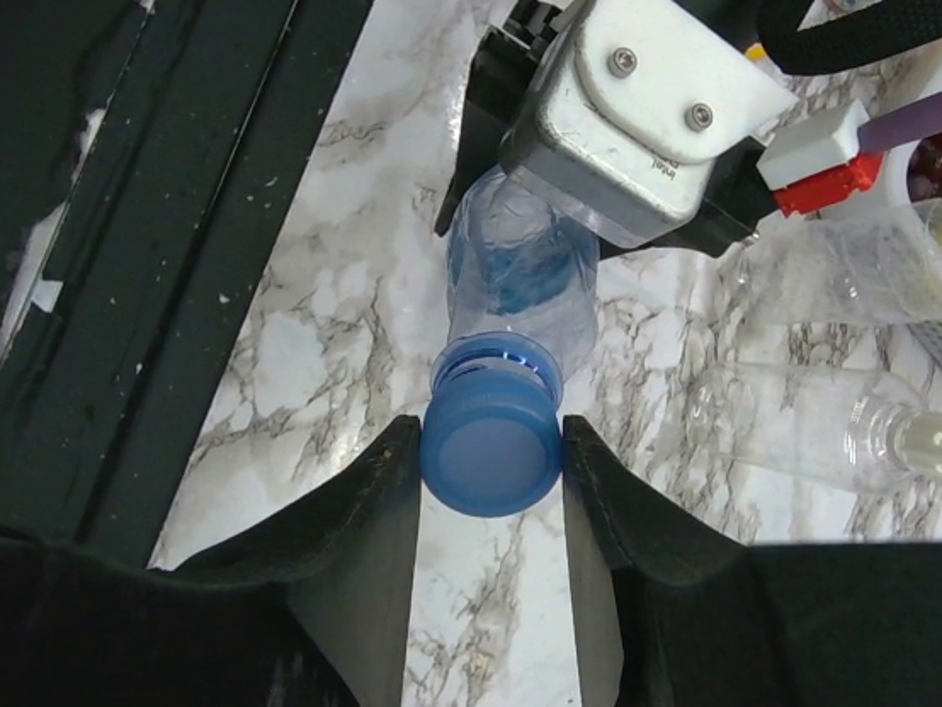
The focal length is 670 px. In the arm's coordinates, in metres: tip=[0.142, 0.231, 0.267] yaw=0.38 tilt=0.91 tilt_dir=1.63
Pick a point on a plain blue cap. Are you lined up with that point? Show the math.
Plain blue cap: pixel (490, 441)
Where the gripper would land if lowered vertically: (492, 431)
Gap right in the picture ≈ -0.005 m
Gap up in the picture ≈ 0.000 m
Picture right, in the arm's axes = (cos(yaw), sin(yaw)) = (cos(0.38), sin(0.38)) = (0.929, 0.371)
Picture up, in the arm's axes = (-sin(yaw), cos(yaw)) = (-0.371, 0.929)
Move = gap right × picture right + gap up × picture up = -0.005 × (0.929, 0.371) + 0.000 × (-0.371, 0.929) = (-0.005, -0.002) m
Target = tip + move = (0.142, 0.231) + (-0.005, -0.002) = (0.137, 0.229) m
Distance to move = √((-0.005)² + (-0.002)²) = 0.005 m
Lined up (within 0.02 m)? 0.005 < 0.02, so yes
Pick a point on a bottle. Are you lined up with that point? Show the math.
Bottle: pixel (857, 432)
Where the gripper would land if lowered vertically: (492, 431)
Gap right in the picture ≈ 0.241 m
Gap up in the picture ≈ -0.033 m
Picture right, in the arm's axes = (cos(yaw), sin(yaw)) = (cos(0.38), sin(0.38)) = (0.929, 0.371)
Picture up, in the arm's axes = (-sin(yaw), cos(yaw)) = (-0.371, 0.929)
Move = gap right × picture right + gap up × picture up = 0.241 × (0.929, 0.371) + (-0.033) × (-0.371, 0.929) = (0.236, 0.059) m
Target = tip + move = (0.142, 0.231) + (0.236, 0.059) = (0.378, 0.290) m
Distance to move = √(0.236² + 0.059²) = 0.243 m
Lined up (within 0.02 m)? 0.243 ≥ 0.02, so no
